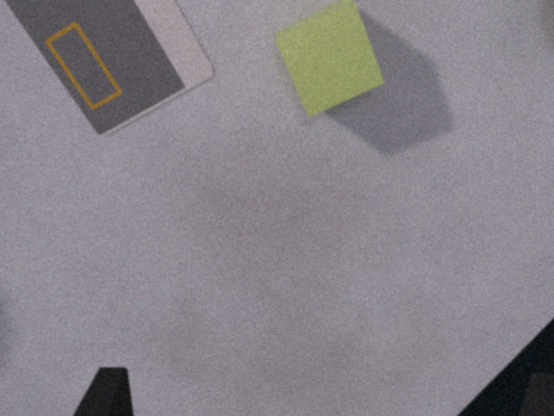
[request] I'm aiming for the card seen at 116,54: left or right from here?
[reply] Easy: left.
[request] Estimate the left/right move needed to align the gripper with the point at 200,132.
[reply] 3.9 centimetres left, roughly.
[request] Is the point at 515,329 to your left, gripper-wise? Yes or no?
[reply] No
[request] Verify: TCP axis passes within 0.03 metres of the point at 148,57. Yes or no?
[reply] No
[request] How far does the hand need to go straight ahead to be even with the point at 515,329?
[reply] Around 12.1 centimetres to go.
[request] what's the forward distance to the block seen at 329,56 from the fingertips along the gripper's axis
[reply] Approx. 9.5 centimetres.
